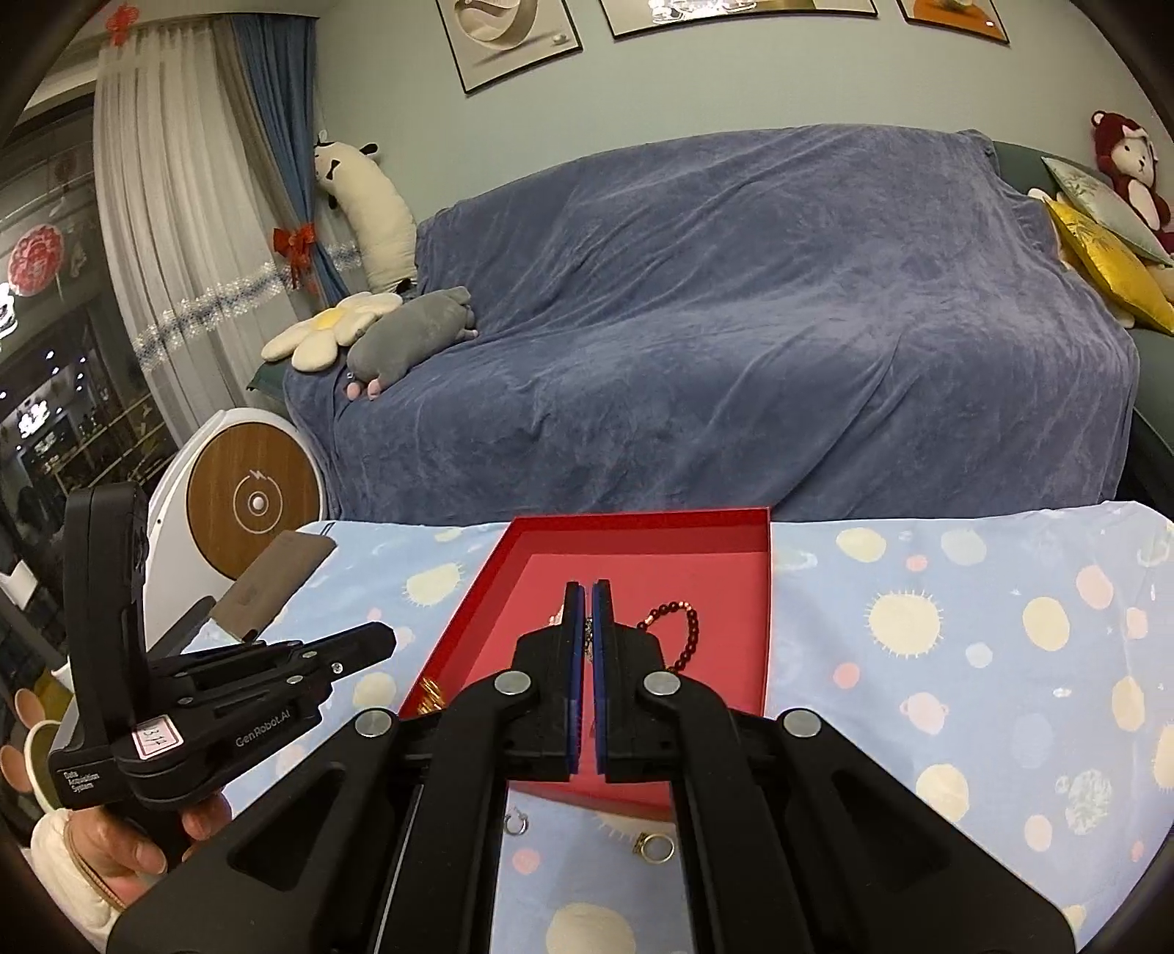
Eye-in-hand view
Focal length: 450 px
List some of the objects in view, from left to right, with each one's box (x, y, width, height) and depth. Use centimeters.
- brown phone case: [210, 531, 127, 111]; 49.3 cm
- white long plush toy: [315, 141, 102, 153]; 152.6 cm
- gray plush toy: [346, 286, 132, 114]; 121.8 cm
- gold jewelry: [417, 677, 29, 39]; 30.2 cm
- red box: [421, 509, 349, 309]; 37.7 cm

